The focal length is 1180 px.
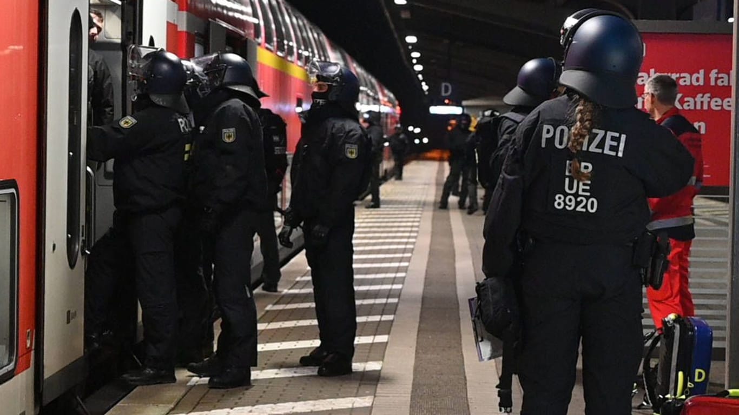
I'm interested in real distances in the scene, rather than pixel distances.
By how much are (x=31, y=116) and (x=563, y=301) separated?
7.84 ft

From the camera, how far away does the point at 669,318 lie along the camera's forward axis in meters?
6.07

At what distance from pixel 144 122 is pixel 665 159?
3.18 m

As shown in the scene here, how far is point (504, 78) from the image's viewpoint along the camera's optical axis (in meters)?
55.3

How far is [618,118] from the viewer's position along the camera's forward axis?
181 inches

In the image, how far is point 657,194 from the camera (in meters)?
4.68

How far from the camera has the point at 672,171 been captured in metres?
4.64

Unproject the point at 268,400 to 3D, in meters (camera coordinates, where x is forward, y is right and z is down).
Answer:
(6.76, -0.58, 1.11)

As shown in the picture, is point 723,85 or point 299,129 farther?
point 299,129

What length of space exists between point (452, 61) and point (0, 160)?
168ft

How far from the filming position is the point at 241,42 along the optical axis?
10367mm

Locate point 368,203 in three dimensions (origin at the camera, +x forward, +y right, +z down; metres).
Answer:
(25.70, -0.03, -0.09)

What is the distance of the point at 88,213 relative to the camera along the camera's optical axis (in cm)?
623

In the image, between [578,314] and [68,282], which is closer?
[578,314]

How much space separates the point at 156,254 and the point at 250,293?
2.34 ft

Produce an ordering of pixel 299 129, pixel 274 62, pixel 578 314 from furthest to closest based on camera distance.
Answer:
pixel 299 129 → pixel 274 62 → pixel 578 314

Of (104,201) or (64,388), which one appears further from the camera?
(104,201)

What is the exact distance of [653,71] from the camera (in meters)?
7.99

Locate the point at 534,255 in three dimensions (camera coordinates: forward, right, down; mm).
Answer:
(4625, 650, 190)

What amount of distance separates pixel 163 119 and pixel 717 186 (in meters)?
3.73

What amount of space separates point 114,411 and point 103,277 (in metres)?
0.76

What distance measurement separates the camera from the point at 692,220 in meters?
7.08

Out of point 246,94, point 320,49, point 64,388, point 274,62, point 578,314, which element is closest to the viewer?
point 578,314
